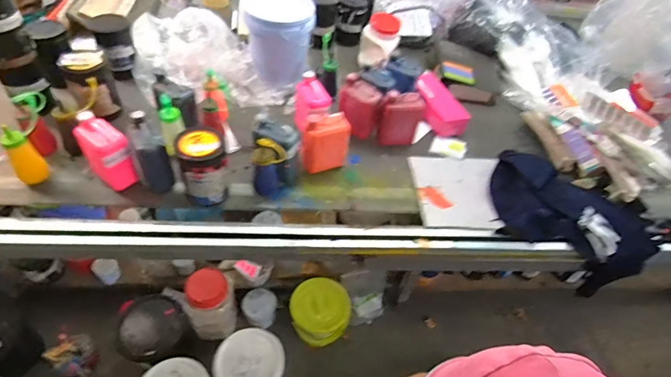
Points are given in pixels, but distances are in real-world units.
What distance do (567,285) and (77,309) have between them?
70.99 inches

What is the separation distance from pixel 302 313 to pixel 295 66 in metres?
0.808

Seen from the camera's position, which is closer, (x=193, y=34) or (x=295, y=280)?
(x=193, y=34)

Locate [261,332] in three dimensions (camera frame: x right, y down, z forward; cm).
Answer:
(-23.7, 46.2, 128.2)

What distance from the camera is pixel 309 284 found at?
1393 millimetres

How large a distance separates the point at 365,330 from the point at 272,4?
4.001ft

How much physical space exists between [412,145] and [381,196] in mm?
219

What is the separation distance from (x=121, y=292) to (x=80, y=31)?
875 millimetres

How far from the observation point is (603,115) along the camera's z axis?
123.7 centimetres

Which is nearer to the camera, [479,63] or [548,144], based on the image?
[548,144]

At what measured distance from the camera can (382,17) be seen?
4.086 feet

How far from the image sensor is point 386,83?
3.695ft

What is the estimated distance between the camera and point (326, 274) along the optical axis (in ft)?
4.934

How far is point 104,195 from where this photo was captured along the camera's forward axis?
0.947 metres

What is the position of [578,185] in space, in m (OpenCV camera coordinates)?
(0.642, -0.009, 1.060)

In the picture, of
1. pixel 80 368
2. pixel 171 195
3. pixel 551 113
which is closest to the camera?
pixel 171 195

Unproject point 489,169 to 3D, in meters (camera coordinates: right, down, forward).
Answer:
(0.407, -0.050, 1.059)

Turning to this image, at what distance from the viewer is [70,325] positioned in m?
1.424

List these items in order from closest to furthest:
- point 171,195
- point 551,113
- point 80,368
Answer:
point 171,195 < point 551,113 < point 80,368

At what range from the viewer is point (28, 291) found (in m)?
1.356

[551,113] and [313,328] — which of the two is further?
[313,328]

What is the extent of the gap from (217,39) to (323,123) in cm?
50.1

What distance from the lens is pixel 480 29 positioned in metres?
1.344
